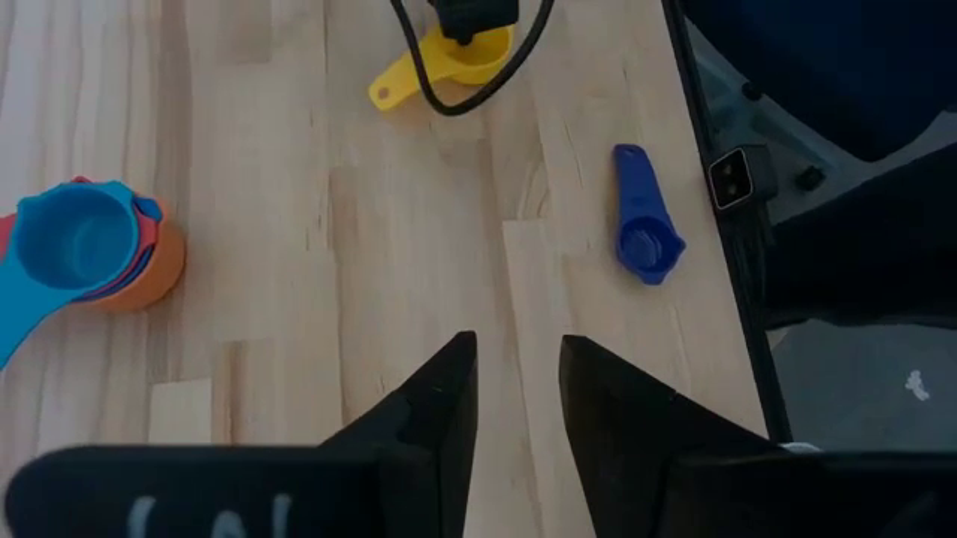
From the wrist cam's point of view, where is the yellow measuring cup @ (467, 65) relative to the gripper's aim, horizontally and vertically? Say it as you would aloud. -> One inch left / three inches up.
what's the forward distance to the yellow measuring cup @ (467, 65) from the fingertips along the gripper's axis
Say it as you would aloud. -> Thirteen inches.
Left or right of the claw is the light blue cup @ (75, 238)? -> Left.
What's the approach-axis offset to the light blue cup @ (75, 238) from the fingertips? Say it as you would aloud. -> Nine inches.
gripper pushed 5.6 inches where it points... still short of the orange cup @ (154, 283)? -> Yes.
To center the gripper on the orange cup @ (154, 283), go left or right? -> Left.
